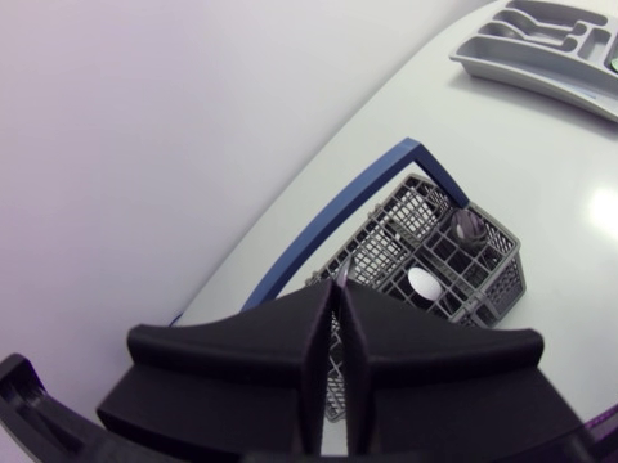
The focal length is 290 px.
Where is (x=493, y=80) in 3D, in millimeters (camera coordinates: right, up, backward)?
(336, 275, -404)

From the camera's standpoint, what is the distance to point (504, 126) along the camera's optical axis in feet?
1.164

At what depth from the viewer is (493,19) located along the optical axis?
0.396 meters

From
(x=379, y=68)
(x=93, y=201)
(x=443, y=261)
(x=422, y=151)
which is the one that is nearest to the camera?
(x=422, y=151)

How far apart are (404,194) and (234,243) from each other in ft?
1.864

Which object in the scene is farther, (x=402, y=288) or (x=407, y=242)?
(x=407, y=242)

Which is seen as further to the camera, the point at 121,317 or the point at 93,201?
the point at 121,317

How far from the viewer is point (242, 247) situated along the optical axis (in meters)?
0.726

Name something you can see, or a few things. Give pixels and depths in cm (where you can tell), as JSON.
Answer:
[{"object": "pale spoon", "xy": [422, 279], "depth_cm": 20.3}, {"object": "slim handle", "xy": [340, 273]}, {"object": "blue carry handle", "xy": [336, 210], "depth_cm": 18.8}, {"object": "dark-headed utensil", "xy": [464, 225], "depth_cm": 20.4}]

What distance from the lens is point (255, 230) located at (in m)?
0.722

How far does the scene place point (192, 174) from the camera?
2.072ft

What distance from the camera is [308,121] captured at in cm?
66.5

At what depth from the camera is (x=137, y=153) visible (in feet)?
1.825

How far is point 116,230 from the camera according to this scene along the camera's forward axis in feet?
2.049

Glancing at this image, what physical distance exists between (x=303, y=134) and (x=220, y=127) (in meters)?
0.199

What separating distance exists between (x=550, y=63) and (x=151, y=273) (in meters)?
1.013

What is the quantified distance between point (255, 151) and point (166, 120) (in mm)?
222

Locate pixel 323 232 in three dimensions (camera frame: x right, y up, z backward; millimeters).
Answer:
(10, 0, -189)
